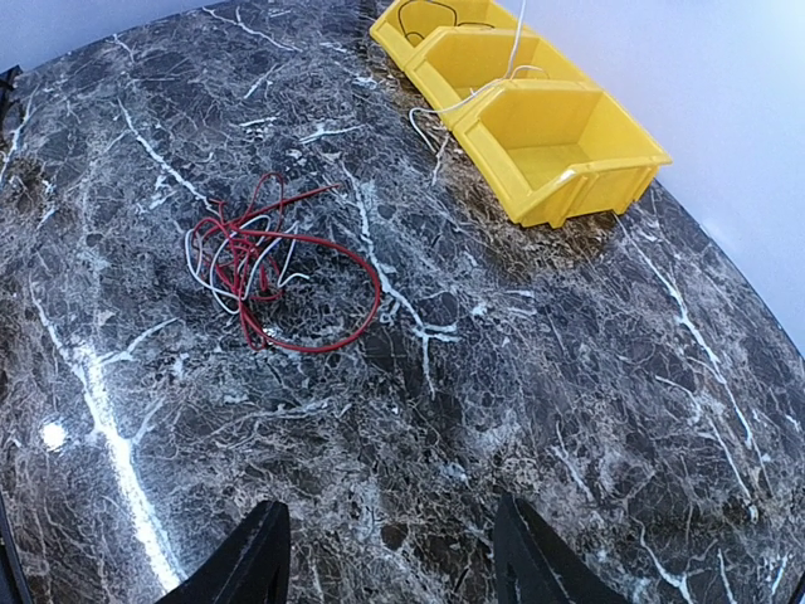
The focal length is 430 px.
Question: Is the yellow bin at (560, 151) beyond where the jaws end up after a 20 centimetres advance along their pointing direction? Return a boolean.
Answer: True

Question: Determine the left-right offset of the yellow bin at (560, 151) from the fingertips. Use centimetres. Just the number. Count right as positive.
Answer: 18.4

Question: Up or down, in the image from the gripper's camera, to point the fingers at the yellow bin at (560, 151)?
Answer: up

